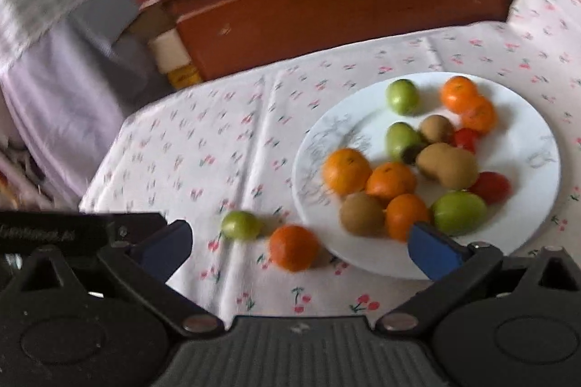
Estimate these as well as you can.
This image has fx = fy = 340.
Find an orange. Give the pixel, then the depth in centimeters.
(294,247), 21 cm
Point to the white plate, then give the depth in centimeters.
(531,120), 22 cm
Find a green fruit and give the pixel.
(241,225)
